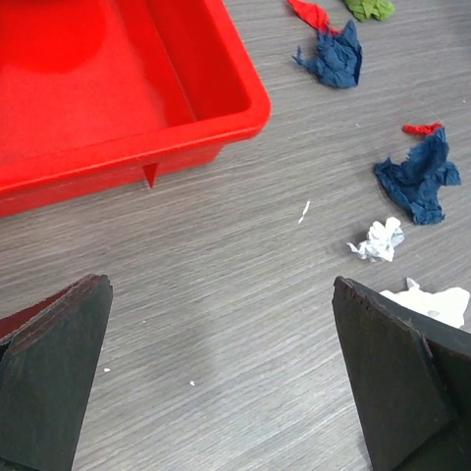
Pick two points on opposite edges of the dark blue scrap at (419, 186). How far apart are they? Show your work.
Actual size ≈ 5.6 cm
Endpoints: (394, 201), (455, 166)
Size in pixels = √((455 − 394)² + (201 − 166)²) = 70 px
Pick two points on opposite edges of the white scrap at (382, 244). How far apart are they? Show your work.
Actual size ≈ 2.9 cm
Endpoints: (370, 229), (393, 258)
Size in pixels = √((393 − 370)² + (258 − 229)²) = 37 px
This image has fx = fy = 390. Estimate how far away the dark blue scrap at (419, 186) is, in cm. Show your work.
Distance = focal length × actual size ÷ size in pixels = 390 × 5.6 ÷ 70 = 31.2 cm
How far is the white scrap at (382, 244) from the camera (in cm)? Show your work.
Distance = focal length × actual size ÷ size in pixels = 390 × 2.9 ÷ 37 = 30.6 cm
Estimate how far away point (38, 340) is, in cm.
9.1
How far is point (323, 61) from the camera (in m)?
0.350
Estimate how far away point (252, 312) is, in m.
0.279
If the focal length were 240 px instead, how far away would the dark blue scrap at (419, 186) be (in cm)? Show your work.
Distance = focal length × actual size ÷ size in pixels = 240 × 5.6 ÷ 70 = 19.2 cm
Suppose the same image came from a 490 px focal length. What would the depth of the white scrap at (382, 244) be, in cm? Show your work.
Distance = focal length × actual size ÷ size in pixels = 490 × 2.9 ÷ 37 = 38.4 cm
